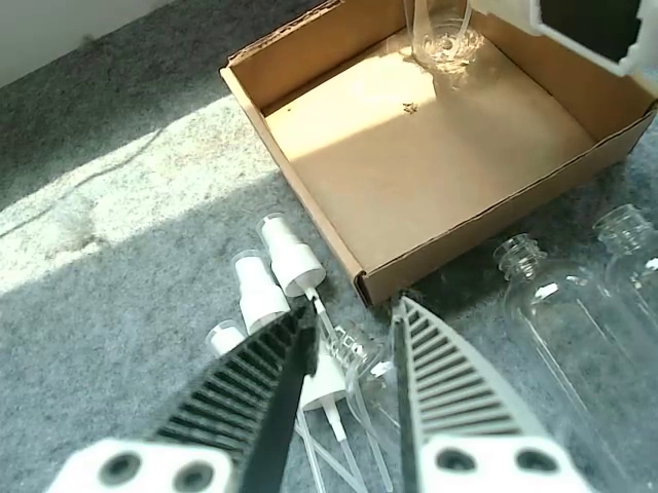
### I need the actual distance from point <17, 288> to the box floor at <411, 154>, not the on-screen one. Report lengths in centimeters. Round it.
24 cm

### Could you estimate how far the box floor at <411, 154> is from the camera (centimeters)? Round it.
25 cm

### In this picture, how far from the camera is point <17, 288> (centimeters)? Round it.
28 cm

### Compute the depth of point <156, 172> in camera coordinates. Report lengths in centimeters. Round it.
29 cm

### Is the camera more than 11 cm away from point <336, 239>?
yes

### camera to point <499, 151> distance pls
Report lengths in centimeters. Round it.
24 cm

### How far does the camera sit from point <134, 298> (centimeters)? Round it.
26 cm

